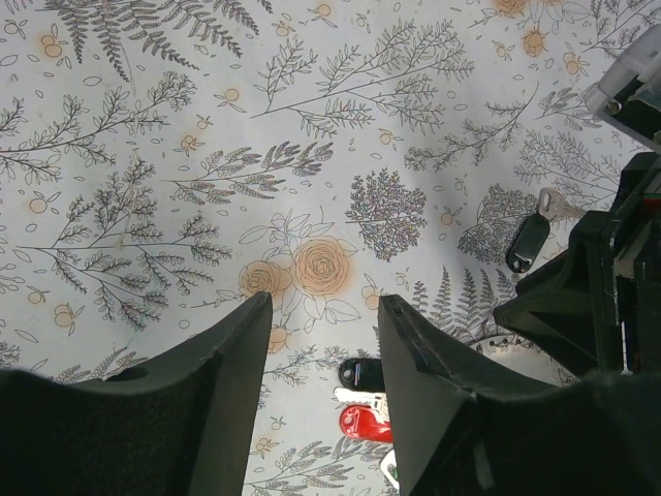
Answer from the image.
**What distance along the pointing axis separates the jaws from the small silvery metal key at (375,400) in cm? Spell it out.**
two centimetres

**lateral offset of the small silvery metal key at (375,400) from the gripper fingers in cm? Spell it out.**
three centimetres to the right

